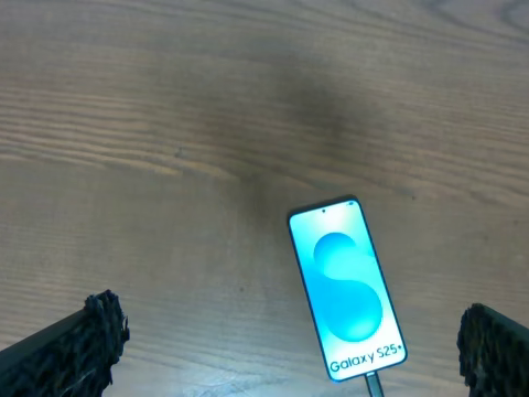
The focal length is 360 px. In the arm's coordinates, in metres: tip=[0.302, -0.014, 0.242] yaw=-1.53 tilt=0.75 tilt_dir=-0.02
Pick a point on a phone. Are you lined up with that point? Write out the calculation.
Phone: at (363, 346)
Going straight down, the gripper lands at: (274, 311)
Gap right in the image ≈ 0.081 m
Gap up in the image ≈ -0.029 m
Image right, in the arm's axes = (cos(yaw), sin(yaw)) = (cos(-1.53), sin(-1.53)) = (0.041, -0.999)
Image up, in the arm's axes = (-sin(yaw), cos(yaw)) = (0.999, 0.041)
Move = gap right * image right + gap up * image up = 0.081 * (0.041, -0.999) + (-0.029) * (0.999, 0.041) = (-0.026, -0.082) m
Target = tip + move = (0.302, -0.014) + (-0.026, -0.082) = (0.276, -0.096) m
Length of the move = sqrt((-0.026)^2 + (-0.082)^2) = 0.086 m
Lined up (within 0.02 m)? 0.086 >= 0.02, so no
